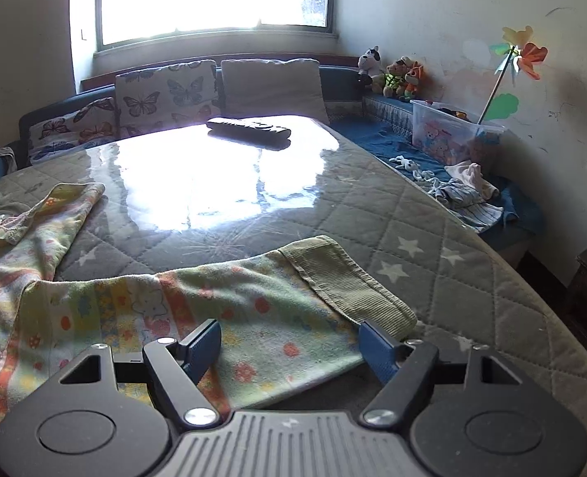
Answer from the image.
Estimate the camera's range to the surface at (x=308, y=364).
148 millimetres.

What distance separates the black remote at pixel (x=249, y=127) from the surface at (x=308, y=364)?
413 millimetres.

Compare the depth of the black remote at pixel (x=249, y=127) and the surface at (x=392, y=266). Which is farther?
The black remote at pixel (x=249, y=127).

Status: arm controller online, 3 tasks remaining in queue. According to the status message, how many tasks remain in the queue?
There are 3 tasks remaining in the queue.

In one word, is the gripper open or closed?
Open.

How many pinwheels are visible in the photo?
There is one pinwheel visible.

Quick one: depth of the surface at (x=470, y=253)?
242 millimetres.

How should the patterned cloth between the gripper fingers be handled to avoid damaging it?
Grip gently and avoid pulling hard.

